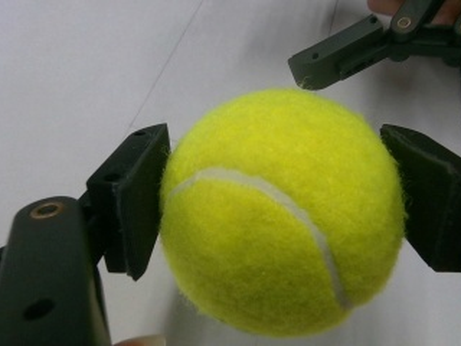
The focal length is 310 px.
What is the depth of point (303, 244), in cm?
7.0
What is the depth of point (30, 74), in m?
0.17
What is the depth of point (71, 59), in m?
0.17
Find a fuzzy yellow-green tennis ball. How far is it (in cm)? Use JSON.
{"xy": [281, 227], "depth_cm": 7.0}
